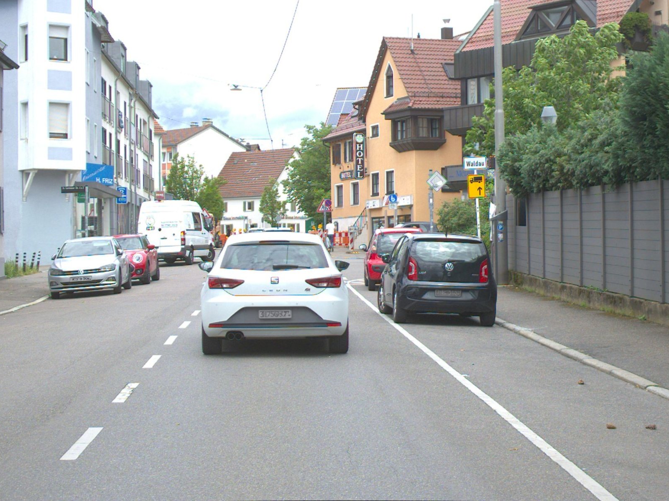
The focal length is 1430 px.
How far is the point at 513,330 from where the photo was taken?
22.1 metres

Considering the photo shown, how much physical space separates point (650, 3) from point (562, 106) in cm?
2812

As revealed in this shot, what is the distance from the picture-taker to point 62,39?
187 ft

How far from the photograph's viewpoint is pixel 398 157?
79604 millimetres

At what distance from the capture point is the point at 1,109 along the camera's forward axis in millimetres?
42203

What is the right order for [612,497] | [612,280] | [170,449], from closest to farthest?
[612,497] < [170,449] < [612,280]

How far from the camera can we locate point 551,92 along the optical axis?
38.9 metres

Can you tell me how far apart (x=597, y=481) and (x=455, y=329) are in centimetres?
1309

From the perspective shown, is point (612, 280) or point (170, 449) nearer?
point (170, 449)

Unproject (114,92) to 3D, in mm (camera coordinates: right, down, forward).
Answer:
(-10673, -7597, 69430)

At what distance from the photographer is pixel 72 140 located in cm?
5713

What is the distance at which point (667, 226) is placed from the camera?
2134 cm

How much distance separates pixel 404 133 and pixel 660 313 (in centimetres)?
5771

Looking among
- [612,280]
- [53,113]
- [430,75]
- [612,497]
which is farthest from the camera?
[430,75]

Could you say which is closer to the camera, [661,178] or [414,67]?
[661,178]

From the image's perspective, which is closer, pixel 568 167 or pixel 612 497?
pixel 612 497

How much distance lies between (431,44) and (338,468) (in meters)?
71.3

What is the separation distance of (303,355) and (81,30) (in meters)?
42.9

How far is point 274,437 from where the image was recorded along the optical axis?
10.4m

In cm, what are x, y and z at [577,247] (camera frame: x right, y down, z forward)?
(473, -5, 2787)

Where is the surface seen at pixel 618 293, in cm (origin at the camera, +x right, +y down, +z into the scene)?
(479, 73, 2414)

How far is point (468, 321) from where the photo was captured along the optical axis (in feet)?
78.2

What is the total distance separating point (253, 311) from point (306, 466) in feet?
21.6
